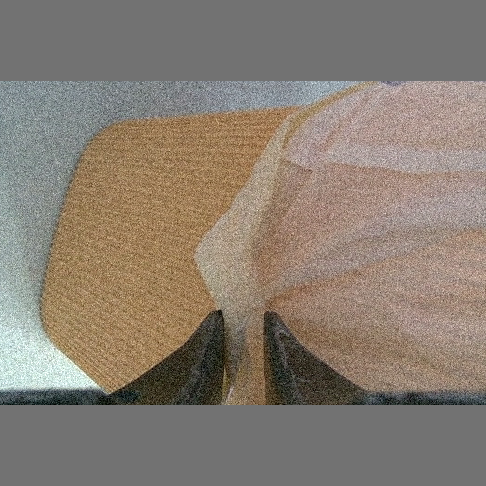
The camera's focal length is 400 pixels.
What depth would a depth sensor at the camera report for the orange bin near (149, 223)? Somewhere near 21.8 centimetres.
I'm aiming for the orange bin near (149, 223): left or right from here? Left, as far as I can tell.
